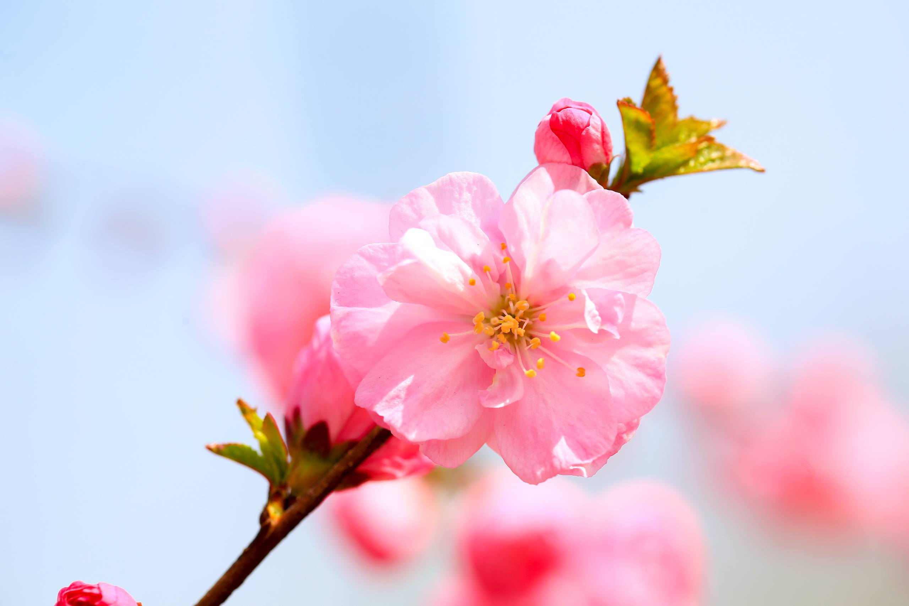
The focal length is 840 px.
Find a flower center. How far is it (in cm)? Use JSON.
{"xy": [515, 324], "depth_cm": 8.5}
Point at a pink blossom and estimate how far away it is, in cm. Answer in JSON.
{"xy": [506, 322], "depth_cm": 8.5}
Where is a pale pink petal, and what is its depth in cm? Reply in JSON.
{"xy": [426, 385], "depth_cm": 8.0}
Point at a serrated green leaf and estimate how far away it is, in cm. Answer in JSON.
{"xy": [661, 103], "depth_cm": 9.0}
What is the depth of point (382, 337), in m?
0.080
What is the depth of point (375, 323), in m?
0.080
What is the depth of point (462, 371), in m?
0.083
